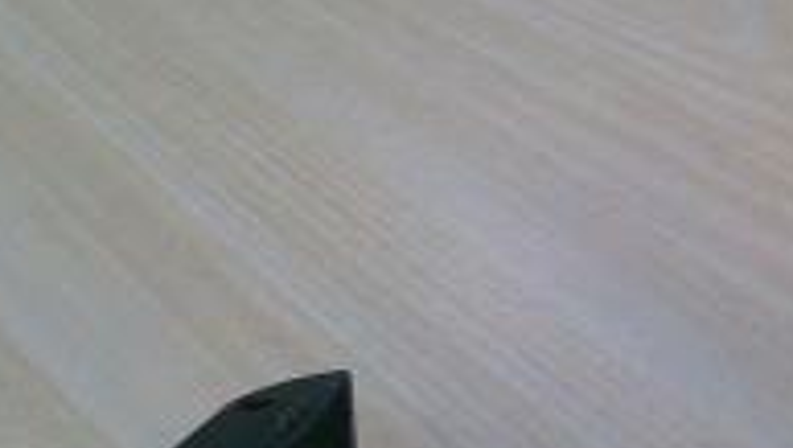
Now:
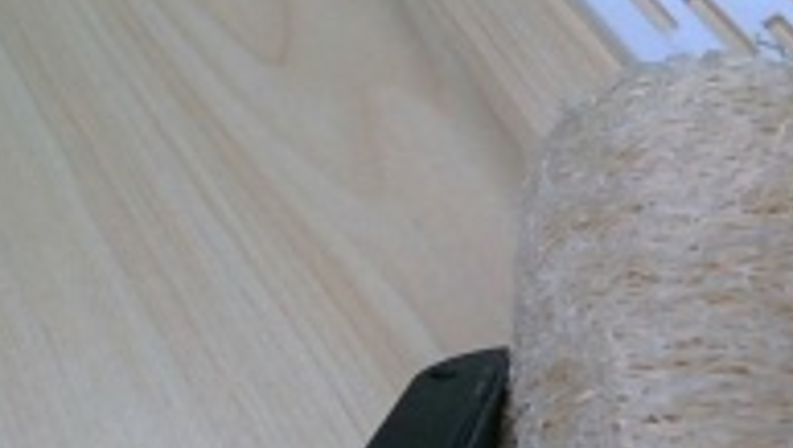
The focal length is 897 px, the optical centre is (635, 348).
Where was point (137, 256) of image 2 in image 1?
out of view
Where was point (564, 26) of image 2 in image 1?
out of view
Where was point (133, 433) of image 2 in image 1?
out of view
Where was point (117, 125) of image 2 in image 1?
out of view
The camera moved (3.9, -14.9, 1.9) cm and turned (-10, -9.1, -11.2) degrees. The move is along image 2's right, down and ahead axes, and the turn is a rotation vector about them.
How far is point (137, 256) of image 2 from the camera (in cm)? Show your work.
Same point in image 1: out of view, so can't triangulate
Depth ~ 17.7 cm
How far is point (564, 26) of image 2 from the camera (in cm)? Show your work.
Same point in image 1: out of view, so can't triangulate
Depth ~ 19.1 cm
